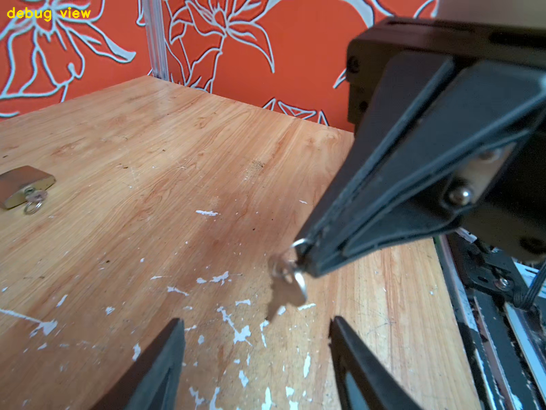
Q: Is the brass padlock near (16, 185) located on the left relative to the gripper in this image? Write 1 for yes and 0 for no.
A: 1
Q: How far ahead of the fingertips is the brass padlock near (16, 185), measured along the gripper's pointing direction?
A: 19.0 cm
